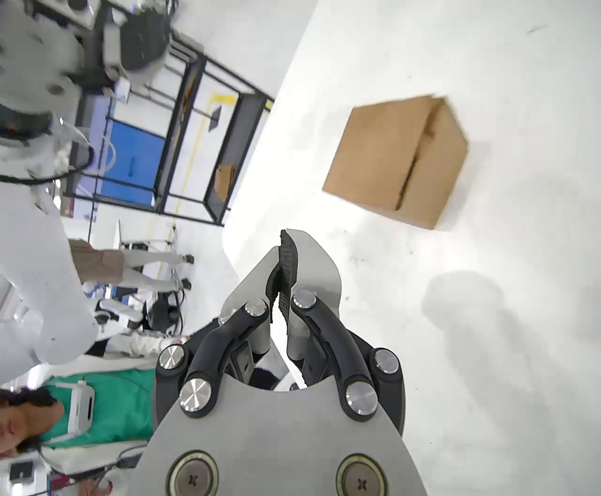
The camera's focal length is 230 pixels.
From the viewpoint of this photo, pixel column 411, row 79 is 0.242 meters away.
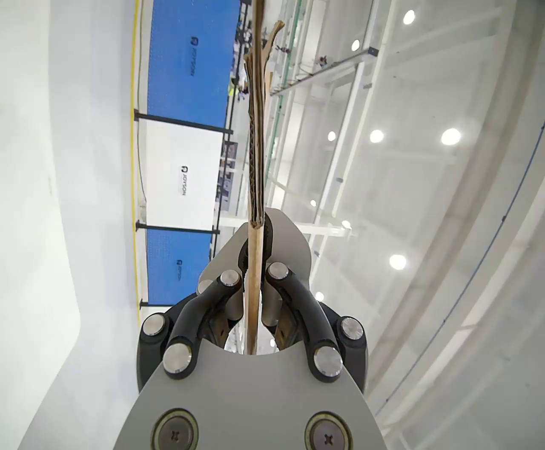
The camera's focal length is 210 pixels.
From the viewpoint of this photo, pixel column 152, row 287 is 3.200 meters away.
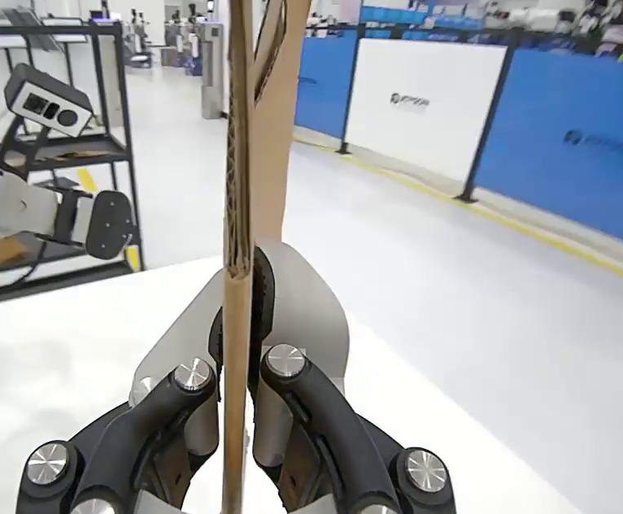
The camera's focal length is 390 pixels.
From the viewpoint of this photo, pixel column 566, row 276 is 2.201 meters away.
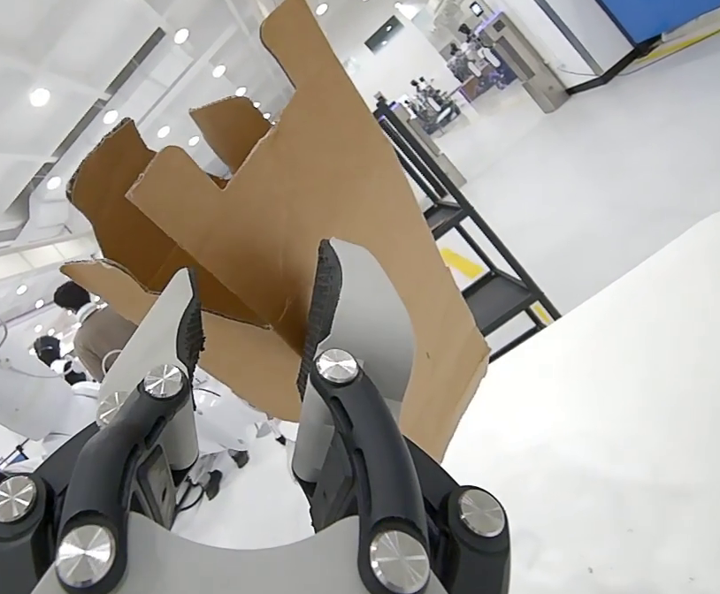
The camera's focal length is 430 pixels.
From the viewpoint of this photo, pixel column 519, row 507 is 0.423 meters away.
